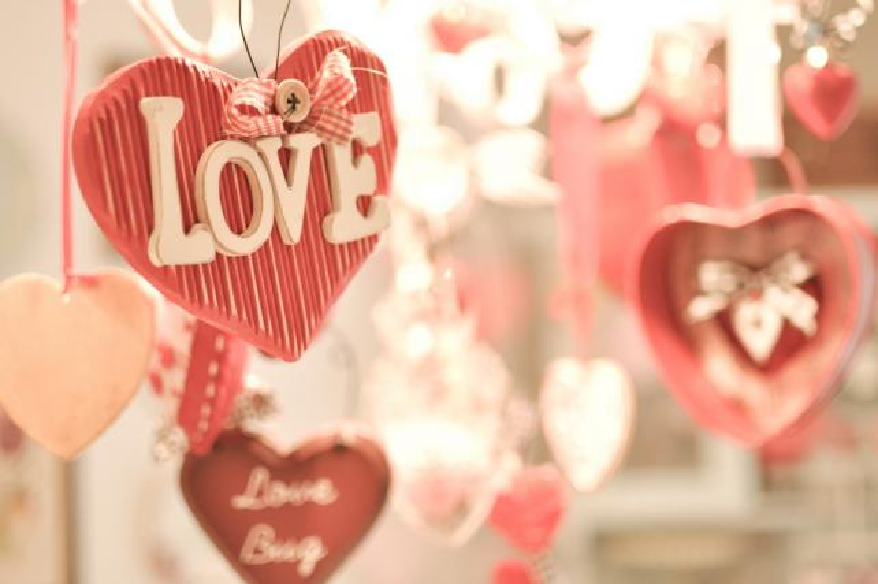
Question: Do you know how wide the red heart ornament at [230, 281] is (cm)?
Answer: 9.8cm

Question: what length is the ribbon knot at [756, 300]
Answer in cm.
Answer: 5.0cm

Question: Which is nearer to us in this shot, the ribbon knot at [756, 300] or the red and white checked ribbon at [320, 115]?
Answer: the red and white checked ribbon

Question: Longest side of the red and white checked ribbon at [320, 115] — how long (cm)?
Answer: 4.2cm

Question: Next: overall length of the pale pink heart ornament at [587, 419]. Answer in cm.
Answer: 5.5cm

Question: Please report the distance between the lens and the red heart ornament at [230, 281]. Answer in cm.
Answer: 69.4cm

